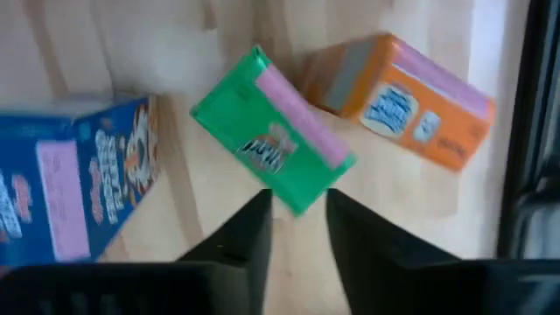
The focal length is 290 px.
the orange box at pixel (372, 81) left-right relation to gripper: right
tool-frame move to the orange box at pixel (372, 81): 3.2 cm right / 4.2 cm up / 3.8 cm forward
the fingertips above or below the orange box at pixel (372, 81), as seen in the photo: below
